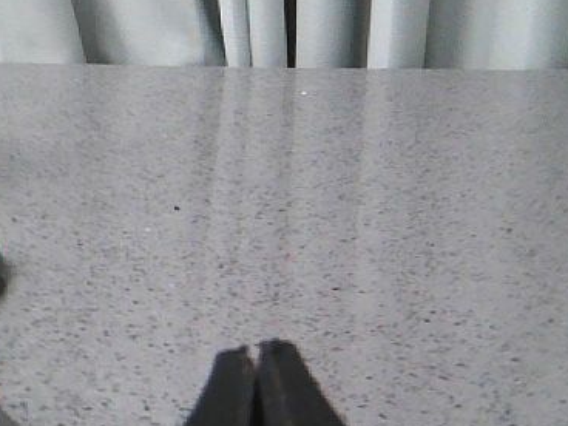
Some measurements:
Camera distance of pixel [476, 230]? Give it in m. 0.349m
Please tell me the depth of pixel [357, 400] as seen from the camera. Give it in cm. 24.3cm
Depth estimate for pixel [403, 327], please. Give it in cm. 27.9cm
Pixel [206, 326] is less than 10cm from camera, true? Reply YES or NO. NO
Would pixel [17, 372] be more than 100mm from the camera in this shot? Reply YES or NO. YES
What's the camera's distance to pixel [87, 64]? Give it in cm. 62.4cm
